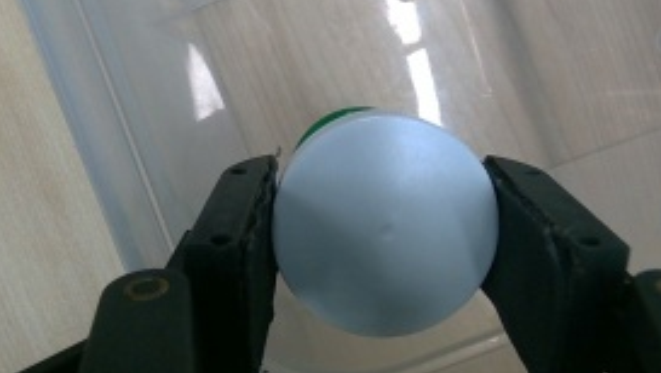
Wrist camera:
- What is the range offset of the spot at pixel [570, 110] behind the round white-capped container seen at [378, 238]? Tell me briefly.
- Something like 9.2 cm.
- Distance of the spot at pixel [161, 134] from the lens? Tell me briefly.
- About 17.5 cm from the camera.
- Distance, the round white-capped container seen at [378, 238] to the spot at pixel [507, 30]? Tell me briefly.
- About 11.8 cm, straight-line.
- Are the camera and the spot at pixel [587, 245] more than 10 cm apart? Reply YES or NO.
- NO
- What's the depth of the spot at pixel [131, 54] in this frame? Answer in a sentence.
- The depth is 17.1 cm.
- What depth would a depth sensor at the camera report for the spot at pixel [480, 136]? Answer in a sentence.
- It's about 17.7 cm away.
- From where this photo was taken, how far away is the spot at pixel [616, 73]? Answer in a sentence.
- It's 17.4 cm away.
